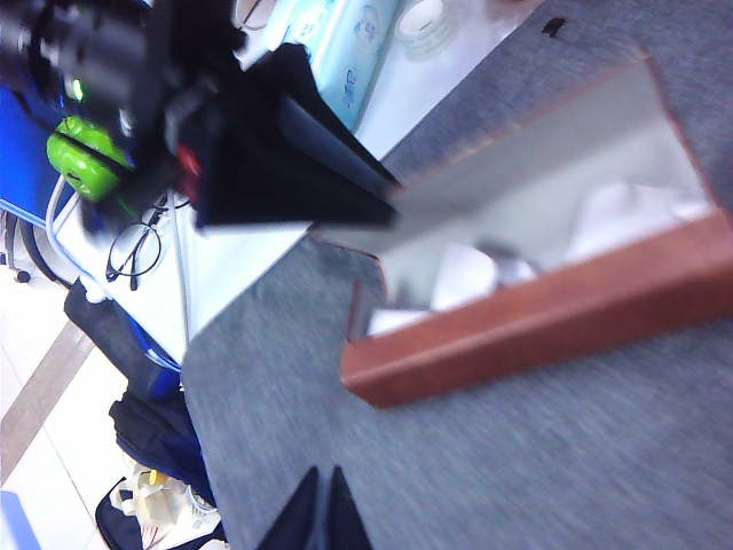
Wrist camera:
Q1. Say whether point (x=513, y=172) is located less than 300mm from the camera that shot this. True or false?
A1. True.

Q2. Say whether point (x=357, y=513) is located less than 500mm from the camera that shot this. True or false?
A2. True.

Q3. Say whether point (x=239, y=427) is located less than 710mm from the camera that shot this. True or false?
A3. True.

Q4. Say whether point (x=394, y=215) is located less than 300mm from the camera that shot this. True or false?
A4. True.

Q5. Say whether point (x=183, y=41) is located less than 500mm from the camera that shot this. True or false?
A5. True.

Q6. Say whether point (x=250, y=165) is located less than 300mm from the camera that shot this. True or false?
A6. True.

